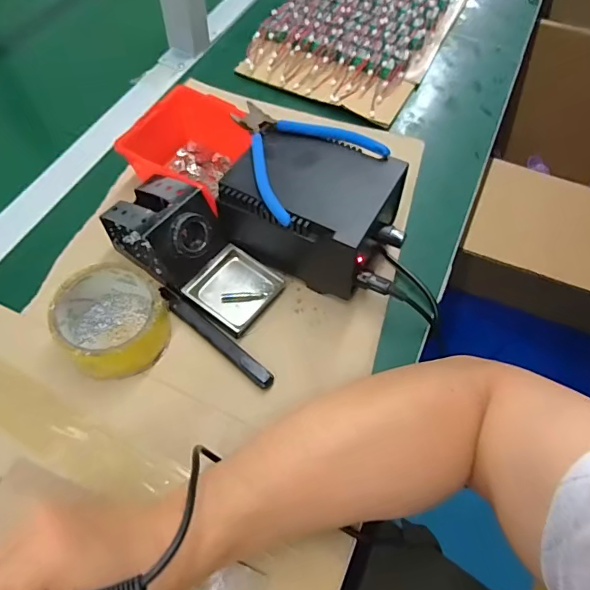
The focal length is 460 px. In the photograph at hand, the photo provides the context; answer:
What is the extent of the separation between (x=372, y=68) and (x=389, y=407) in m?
0.462

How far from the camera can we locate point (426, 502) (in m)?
0.327

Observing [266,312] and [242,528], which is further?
[266,312]

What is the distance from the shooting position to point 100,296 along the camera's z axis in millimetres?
408

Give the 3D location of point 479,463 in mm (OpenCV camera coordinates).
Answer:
(126, 115, 314)

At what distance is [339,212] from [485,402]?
183mm

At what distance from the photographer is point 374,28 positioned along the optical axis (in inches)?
24.82

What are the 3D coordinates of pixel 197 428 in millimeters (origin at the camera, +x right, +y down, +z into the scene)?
(-80, 109, 374)

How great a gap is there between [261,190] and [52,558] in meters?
0.286

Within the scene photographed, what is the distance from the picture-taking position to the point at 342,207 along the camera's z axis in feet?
1.253

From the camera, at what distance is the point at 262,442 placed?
30.1 centimetres

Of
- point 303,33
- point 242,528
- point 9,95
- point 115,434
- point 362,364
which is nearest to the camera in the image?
point 242,528

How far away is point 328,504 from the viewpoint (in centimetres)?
30.2

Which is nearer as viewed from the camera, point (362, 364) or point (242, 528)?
point (242, 528)

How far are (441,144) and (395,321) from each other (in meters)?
0.275

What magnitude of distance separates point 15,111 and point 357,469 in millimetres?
914

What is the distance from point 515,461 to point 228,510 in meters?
0.179

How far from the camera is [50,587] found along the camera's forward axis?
0.218 m

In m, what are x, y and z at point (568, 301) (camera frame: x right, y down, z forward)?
(0.499, 0.013, 0.834)

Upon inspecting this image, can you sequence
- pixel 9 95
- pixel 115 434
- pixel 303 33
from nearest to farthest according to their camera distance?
pixel 115 434, pixel 303 33, pixel 9 95

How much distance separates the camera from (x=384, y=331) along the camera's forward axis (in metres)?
0.423

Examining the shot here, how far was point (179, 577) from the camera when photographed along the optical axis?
0.258 metres

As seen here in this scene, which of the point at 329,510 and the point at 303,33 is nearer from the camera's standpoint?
the point at 329,510
